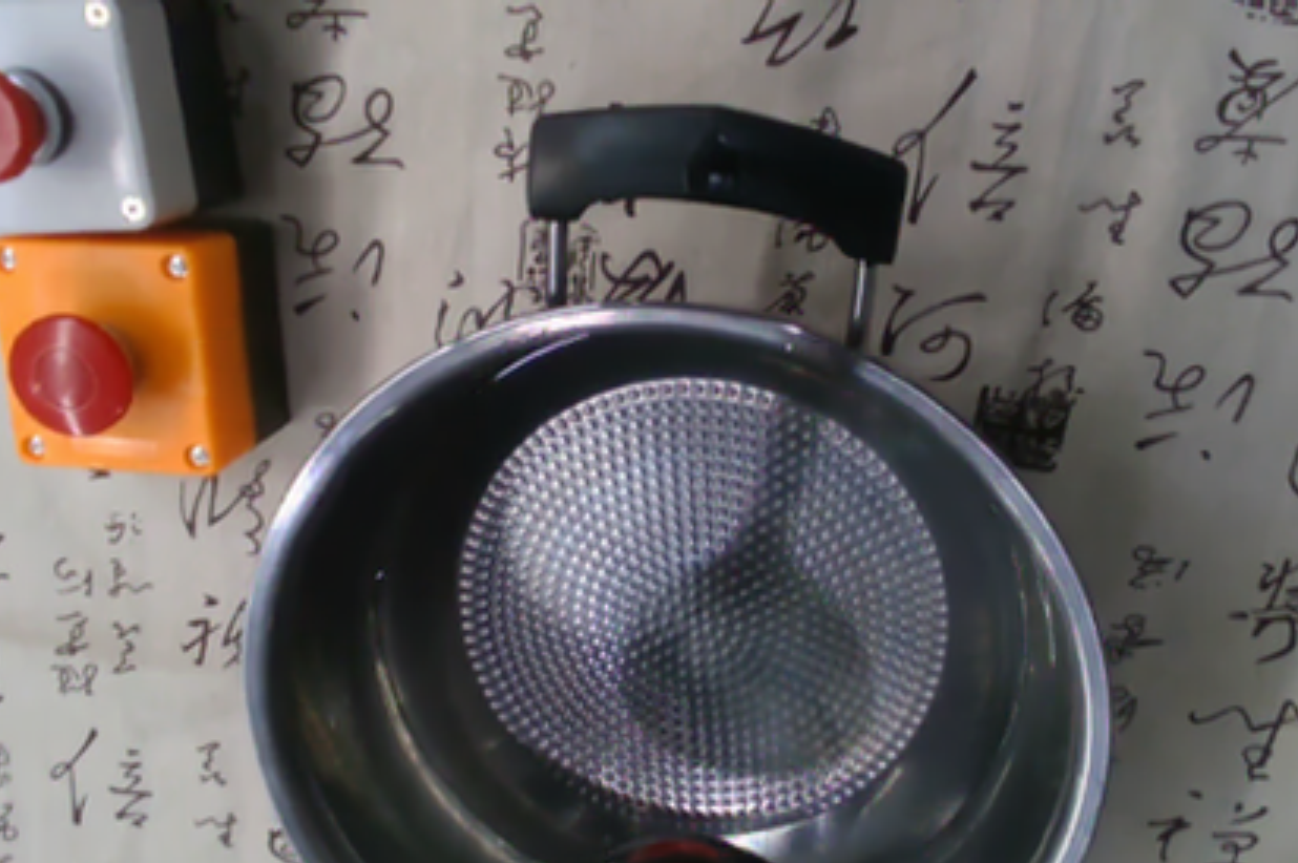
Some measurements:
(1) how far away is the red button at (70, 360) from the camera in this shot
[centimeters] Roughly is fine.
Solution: ~45 cm
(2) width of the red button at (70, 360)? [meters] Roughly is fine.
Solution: ~0.04 m
